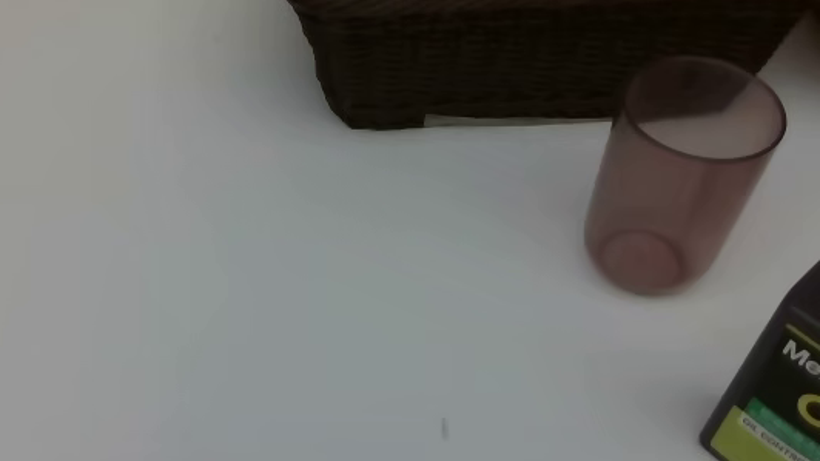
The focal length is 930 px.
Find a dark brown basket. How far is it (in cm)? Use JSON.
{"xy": [416, 33], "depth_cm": 49.8}
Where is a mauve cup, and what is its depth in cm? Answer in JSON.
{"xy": [699, 127], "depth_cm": 43.9}
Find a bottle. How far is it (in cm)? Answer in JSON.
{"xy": [763, 426], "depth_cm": 38.1}
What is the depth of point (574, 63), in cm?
51.8
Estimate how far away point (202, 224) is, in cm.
51.5
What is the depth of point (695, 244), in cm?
44.6
